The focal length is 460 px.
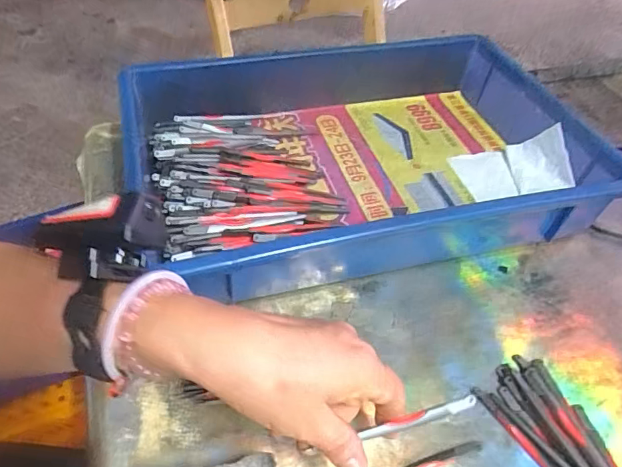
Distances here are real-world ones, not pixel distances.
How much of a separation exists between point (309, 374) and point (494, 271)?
0.265 m

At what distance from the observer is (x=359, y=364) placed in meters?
0.236

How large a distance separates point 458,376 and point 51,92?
70.01 inches

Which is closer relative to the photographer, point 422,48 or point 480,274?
point 480,274

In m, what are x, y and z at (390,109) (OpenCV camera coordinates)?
(0.098, -0.153, 0.598)

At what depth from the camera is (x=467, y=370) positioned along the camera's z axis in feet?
1.163

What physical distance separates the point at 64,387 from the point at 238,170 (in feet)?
1.384

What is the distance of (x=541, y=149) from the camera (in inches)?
19.80

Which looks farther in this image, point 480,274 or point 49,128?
point 49,128

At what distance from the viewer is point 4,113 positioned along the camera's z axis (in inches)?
58.46

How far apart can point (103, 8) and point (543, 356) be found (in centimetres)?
241.4

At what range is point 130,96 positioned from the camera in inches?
19.84

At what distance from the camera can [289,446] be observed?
31.0cm

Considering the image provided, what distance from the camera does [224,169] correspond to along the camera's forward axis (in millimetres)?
437

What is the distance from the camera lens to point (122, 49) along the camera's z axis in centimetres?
179.7

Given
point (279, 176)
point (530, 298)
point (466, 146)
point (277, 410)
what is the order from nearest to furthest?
1. point (277, 410)
2. point (530, 298)
3. point (279, 176)
4. point (466, 146)

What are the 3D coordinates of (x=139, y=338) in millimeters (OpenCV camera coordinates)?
(-85, 52, 224)

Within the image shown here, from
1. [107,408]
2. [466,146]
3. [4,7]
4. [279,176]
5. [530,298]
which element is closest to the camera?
[107,408]

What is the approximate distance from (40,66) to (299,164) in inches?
69.47

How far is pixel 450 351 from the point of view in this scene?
0.366 metres

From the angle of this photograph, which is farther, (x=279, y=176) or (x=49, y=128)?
(x=49, y=128)

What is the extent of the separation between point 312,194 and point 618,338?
0.944 feet

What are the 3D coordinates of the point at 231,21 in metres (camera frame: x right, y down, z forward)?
(-0.153, -0.403, 0.912)
